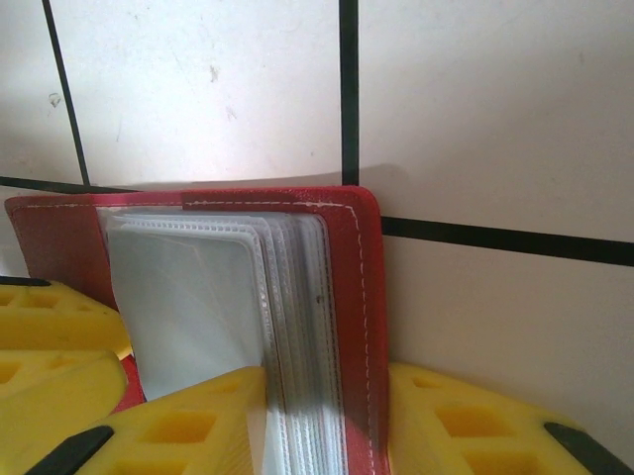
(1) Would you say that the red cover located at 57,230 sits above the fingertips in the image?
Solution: Yes.
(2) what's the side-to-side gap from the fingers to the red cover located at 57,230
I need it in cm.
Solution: 9.8 centimetres to the left, approximately.
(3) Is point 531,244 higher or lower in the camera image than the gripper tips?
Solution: In the camera image, point 531,244 appears higher than the gripper tips.
